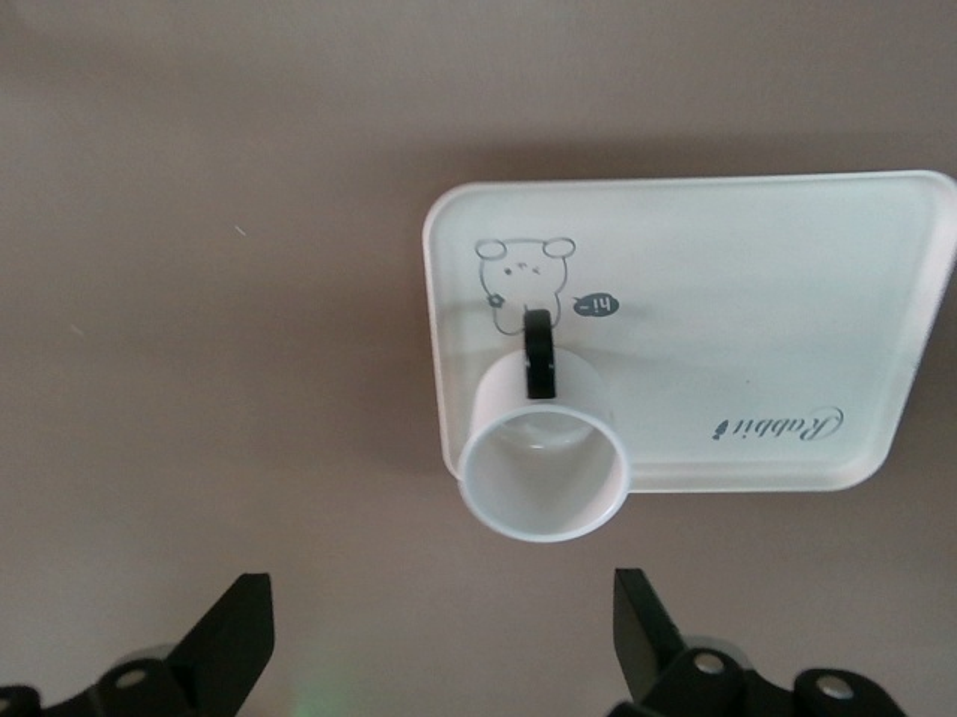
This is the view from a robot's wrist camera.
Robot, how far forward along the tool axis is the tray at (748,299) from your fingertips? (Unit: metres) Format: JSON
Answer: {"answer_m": 0.200}
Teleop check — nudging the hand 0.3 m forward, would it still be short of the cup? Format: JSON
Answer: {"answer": false}
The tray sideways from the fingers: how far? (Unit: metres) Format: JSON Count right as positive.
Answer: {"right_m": 0.173}
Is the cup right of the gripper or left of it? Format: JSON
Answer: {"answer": "right"}
